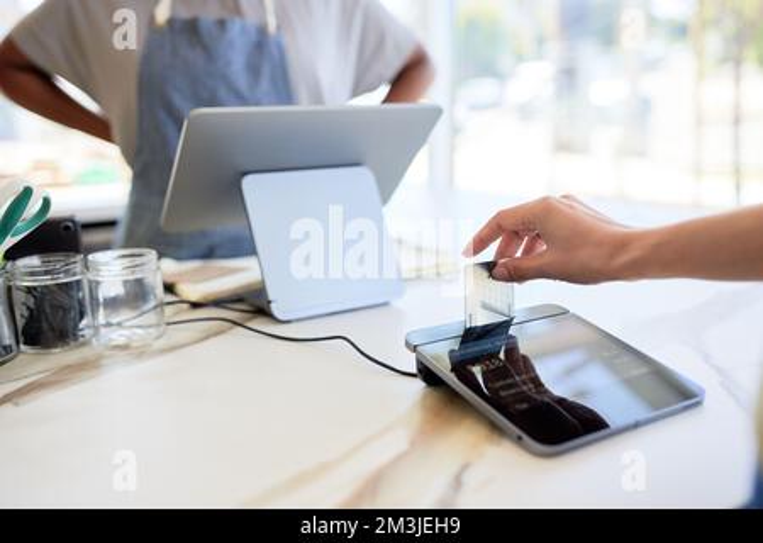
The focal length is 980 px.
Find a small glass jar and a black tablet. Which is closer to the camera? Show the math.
Small glass jar: at (51, 302), depth ≈ 104.5 cm
Black tablet: at (551, 377), depth ≈ 90.1 cm
Depths: 90.1 < 104.5
Answer: black tablet
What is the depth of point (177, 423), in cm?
87.8
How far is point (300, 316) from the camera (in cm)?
114.6
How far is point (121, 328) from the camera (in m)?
1.100
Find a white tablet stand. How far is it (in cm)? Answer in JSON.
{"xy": [321, 241], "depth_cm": 117.4}
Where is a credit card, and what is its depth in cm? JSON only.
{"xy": [487, 296], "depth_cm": 98.1}
